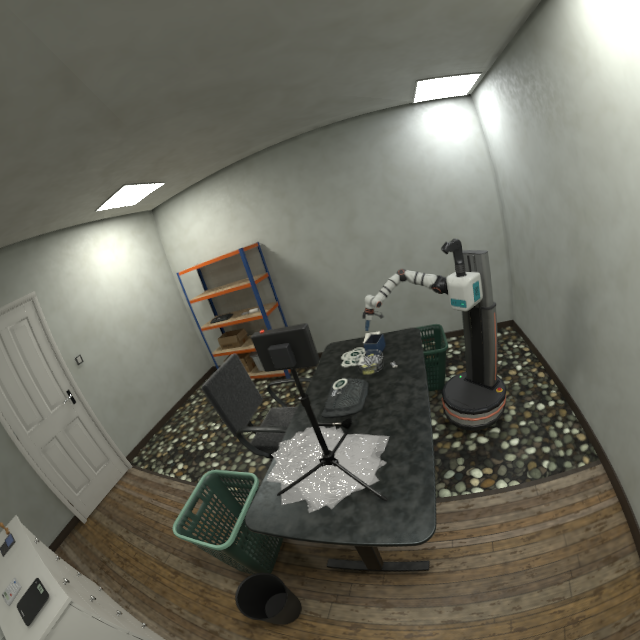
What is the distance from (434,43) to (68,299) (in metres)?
3.743

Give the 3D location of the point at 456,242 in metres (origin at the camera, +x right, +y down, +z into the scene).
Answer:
(0.770, -0.437, 1.449)

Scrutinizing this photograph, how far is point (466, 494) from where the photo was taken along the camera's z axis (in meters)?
1.327

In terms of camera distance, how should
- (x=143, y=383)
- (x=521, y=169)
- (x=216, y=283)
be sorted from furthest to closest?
(x=216, y=283), (x=143, y=383), (x=521, y=169)

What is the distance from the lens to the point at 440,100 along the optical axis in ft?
6.838

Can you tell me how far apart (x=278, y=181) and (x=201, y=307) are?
2024 millimetres

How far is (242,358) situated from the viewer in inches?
149.84

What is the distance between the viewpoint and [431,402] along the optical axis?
221.9cm

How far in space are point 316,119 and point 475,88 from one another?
1600 mm

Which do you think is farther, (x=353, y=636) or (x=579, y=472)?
(x=579, y=472)

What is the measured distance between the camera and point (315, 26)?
839 millimetres

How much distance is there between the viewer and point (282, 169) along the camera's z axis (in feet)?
9.112

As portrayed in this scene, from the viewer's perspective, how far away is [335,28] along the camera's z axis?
0.878 metres

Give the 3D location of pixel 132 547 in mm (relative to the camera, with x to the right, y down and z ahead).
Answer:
(-1449, 1758, 1365)

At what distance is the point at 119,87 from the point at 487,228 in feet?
10.409

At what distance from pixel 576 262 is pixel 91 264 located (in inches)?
170.31

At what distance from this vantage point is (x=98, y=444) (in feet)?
6.749

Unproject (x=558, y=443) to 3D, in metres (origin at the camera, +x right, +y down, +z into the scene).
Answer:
(1.588, 0.822, 1.308)

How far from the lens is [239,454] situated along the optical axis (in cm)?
228.0

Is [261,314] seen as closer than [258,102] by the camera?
No

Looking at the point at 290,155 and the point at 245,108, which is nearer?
the point at 245,108

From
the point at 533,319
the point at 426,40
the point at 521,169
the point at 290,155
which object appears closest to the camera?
the point at 426,40

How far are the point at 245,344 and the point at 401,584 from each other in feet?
9.904
